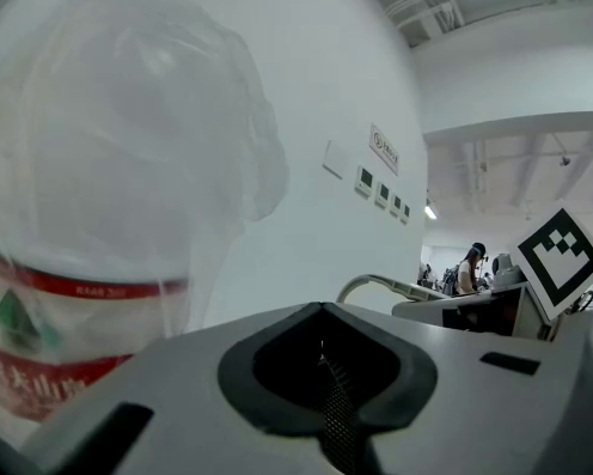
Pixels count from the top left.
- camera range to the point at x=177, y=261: 0.287 m.
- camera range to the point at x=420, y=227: 0.995 m.
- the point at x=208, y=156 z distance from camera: 0.298 m.
